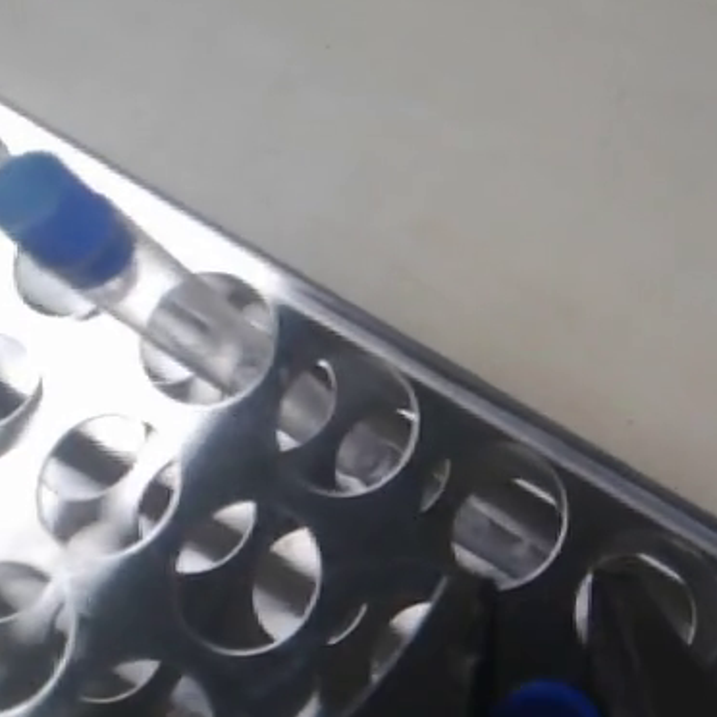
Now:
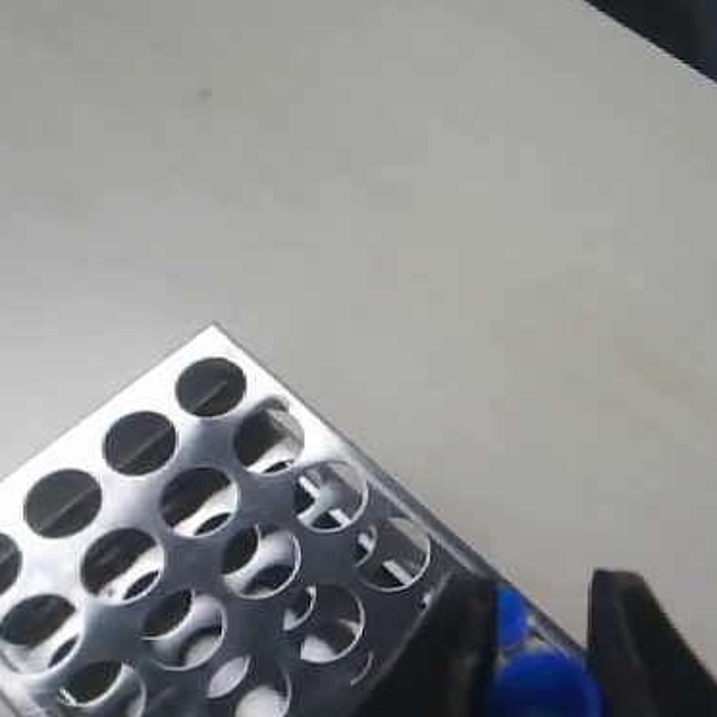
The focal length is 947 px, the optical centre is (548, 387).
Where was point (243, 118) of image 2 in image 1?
out of view
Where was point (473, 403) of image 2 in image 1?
[225, 4]
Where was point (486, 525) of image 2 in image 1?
[270, 171]
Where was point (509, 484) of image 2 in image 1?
[296, 108]
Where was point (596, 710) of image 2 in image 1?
on the gripper
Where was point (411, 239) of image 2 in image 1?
out of view
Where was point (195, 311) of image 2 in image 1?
out of view
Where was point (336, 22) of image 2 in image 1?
out of view
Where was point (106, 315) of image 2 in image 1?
out of view
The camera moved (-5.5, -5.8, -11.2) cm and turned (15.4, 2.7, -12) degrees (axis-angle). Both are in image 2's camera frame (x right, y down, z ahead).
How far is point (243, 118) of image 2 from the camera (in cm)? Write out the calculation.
Same point in image 1: out of view, so can't triangulate
Estimated depth ≈ 47.1 cm
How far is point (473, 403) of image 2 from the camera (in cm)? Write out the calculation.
Same point in image 1: (225, 4)
Lens distortion: small
With the camera's turn undone = (225, 4) rotated by (-15.4, -2.7, 12) degrees = (257, 214)
Parallax in x = 257 − 473 = -216 px
Pixels from centre = 257 − 548 = -291 px
Depth = (focal length × move right − pixels from centre × move ahead) / parallax = (947 × (-5.5) − (-291) × (-11.2)) / (-216) = (-5208.5 − 3259.2) / (-216) = -8467.7 / (-216) = 39.2 cm
